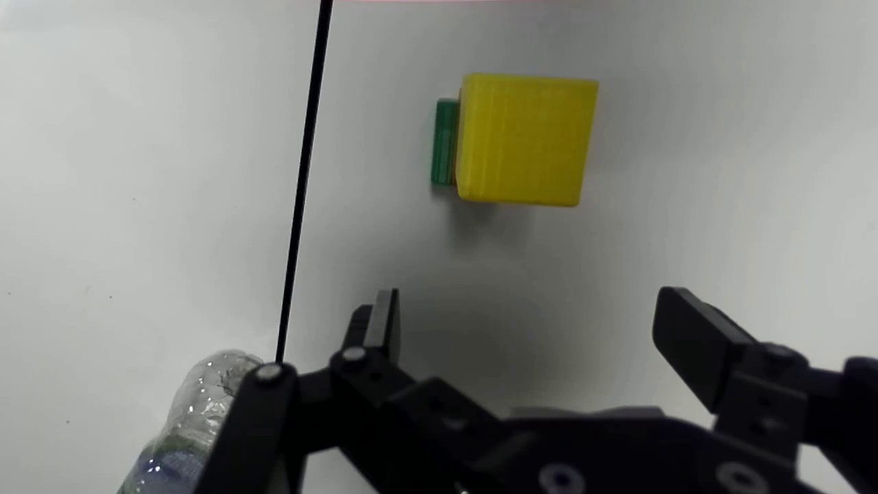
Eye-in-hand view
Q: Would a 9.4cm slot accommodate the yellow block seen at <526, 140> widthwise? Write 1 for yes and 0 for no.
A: 1
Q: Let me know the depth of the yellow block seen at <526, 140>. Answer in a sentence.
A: The distance between the camera and the yellow block seen at <526, 140> comes out to 18.1cm.
